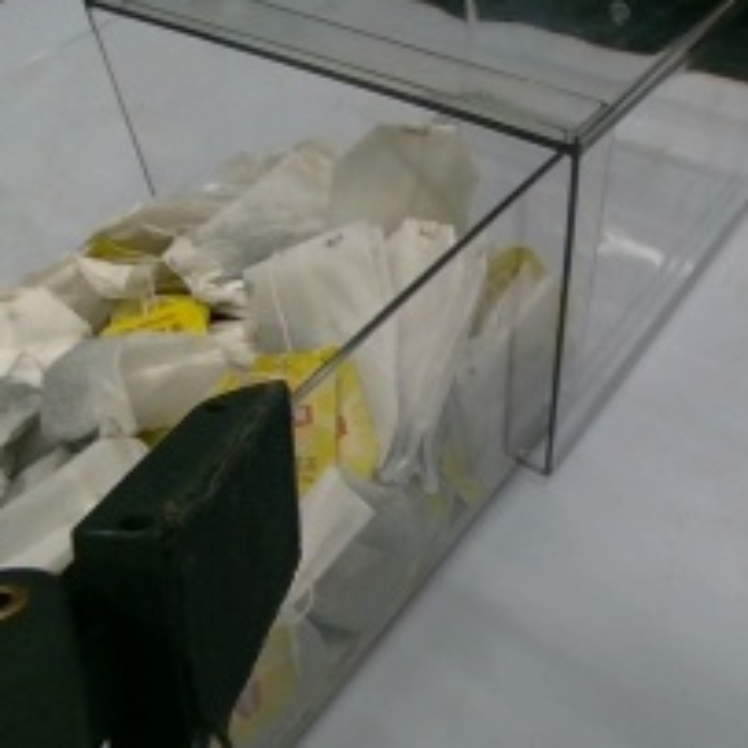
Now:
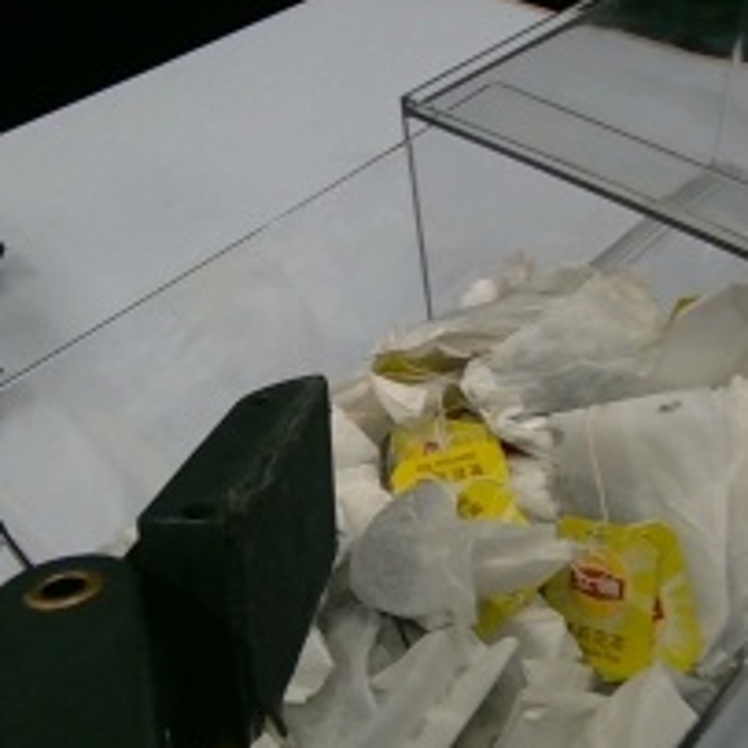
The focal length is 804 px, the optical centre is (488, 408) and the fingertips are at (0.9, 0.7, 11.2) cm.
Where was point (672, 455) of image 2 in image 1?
[342, 284]
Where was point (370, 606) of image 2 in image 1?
[53, 439]
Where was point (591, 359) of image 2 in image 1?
[285, 223]
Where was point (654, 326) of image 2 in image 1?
[332, 182]
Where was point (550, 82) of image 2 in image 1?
out of view
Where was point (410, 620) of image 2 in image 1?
[86, 441]
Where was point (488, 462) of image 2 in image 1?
[188, 320]
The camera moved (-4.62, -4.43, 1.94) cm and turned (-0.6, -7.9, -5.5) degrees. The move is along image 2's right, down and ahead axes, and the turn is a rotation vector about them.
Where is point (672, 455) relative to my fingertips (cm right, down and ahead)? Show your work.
In image 1: (342, 284)
Lens distortion: small
Without the rotation = (342, 284) rotated by (0.6, 7.9, 5.5) degrees = (467, 269)
Parallax in x = 467 - 672 = -205 px
Pixels from centre = 467 - 488 = -21 px
Depth = (focal length * move right - pixels from centre * move ahead) / parallax = (804 * (-4.62) - (-21) * 1.94) / (-205) = (-3714.48 - (-40.74)) / (-205) = -3673.74 / (-205) = 17.9 cm
Right of the camera = (x - centre x) * depth / focal length = (672 - 488) * 17.9 / 804 = 4.1 cm
Down from the camera = (y - centre y) * depth / focal length = (455 - 408) * 17.9 / 804 = 1.0 cm
From the fingertips = (right, down, depth) - fingertips = (4.1, 1.0, 17.9) - (0.9, 0.7, 11.2) = (3.2, 0.3, 6.7) cm
Between the fingers? no
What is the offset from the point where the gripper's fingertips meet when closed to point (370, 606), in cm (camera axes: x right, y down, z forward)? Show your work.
In image 1: (53, 439)
Lens distortion: small
Without the rotation = (53, 439) rotated by (0.6, 7.9, 5.5) degrees = (187, 395)
Parallax in y = 395 - 606 = -211 px
Pixels from centre = 395 - 408 = -13 px
Depth = (focal length * move down - pixels from centre * move ahead) / parallax = (804 * (-4.43) - (-13) * 1.94) / (-211) = (-3561.72 - (-25.22)) / (-211) = -3536.5 / (-211) = 16.8 cm
Right of the camera = (x - centre x) * depth / focal length = (370 - 488) * 16.8 / 804 = -2.5 cm
Down from the camera = (y - centre y) * depth / focal length = (606 - 408) * 16.8 / 804 = 4.1 cm
From the fingertips = (right, down, depth) - fingertips = (-2.5, 4.1, 16.8) - (0.9, 0.7, 11.2) = (-3.4, 3.4, 5.6) cm
Between the fingers? no
